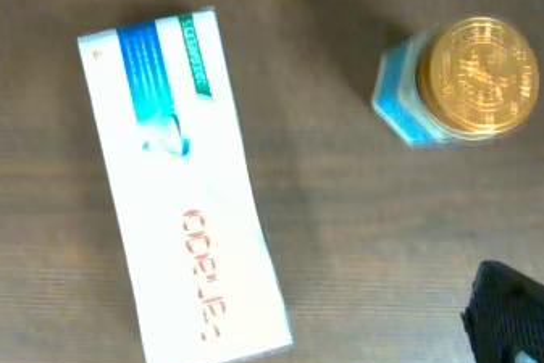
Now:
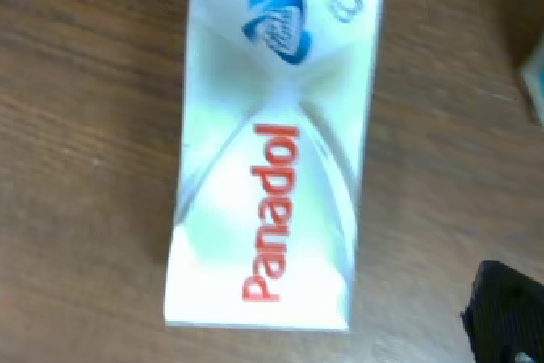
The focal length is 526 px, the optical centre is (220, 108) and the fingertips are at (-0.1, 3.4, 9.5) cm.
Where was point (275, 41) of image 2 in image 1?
[165, 145]
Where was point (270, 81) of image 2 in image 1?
[170, 173]
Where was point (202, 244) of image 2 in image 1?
[158, 308]
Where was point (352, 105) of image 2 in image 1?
[235, 172]
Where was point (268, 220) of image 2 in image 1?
[201, 274]
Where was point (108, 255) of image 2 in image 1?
[105, 344]
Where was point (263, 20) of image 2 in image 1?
[153, 133]
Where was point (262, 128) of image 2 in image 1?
[175, 210]
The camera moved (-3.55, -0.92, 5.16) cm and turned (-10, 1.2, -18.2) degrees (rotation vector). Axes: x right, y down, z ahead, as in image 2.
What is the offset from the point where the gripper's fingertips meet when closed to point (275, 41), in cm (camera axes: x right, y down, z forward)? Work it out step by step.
Match in image 1: (165, 145)
Lens distortion: small
With the camera's turn undone = (165, 145) rotated by (10, -1.2, 18.2) degrees = (159, 33)
Shift in x = 159 - 275 = -116 px
Pixels from centre = 159 - 220 = -61 px
Depth = (focal length * move right - pixels from centre * move ahead) / shift = (526 * (-3.55) - (-61) * 5.16) / (-116) = (-1867.3 - (-314.76)) / (-116) = -1552.54 / (-116) = 13.4 cm
Right of the camera = (x - centre x) * depth / focal length = (275 - 220) * 13.4 / 526 = 1.4 cm
Down from the camera = (y - centre y) * depth / focal length = (41 - 108) * 13.4 / 526 = -1.7 cm
From the fingertips = (right, down, depth) - fingertips = (1.4, -1.7, 13.4) - (-0.1, 3.4, 9.5) = (1.5, -5.1, 3.9) cm
Is that point where the fingertips would close? no
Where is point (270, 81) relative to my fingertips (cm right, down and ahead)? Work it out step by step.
Match in image 1: (170, 173)
Lens distortion: small
With the camera's turn undone = (170, 173) rotated by (10, -1.2, 18.2) degrees = (156, 62)
Shift in x = 156 - 270 = -114 px
Pixels from centre = 156 - 220 = -64 px
Depth = (focal length * move right - pixels from centre * move ahead) / shift = (526 * (-3.55) - (-64) * 5.16) / (-114) = (-1867.3 - (-330.24)) / (-114) = -1537.06 / (-114) = 13.5 cm
Right of the camera = (x - centre x) * depth / focal length = (270 - 220) * 13.5 / 526 = 1.3 cm
Down from the camera = (y - centre y) * depth / focal length = (81 - 108) * 13.5 / 526 = -0.7 cm
From the fingertips = (right, down, depth) - fingertips = (1.3, -0.7, 13.5) - (-0.1, 3.4, 9.5) = (1.4, -4.1, 4.0) cm
Is that point where the fingertips would close? no
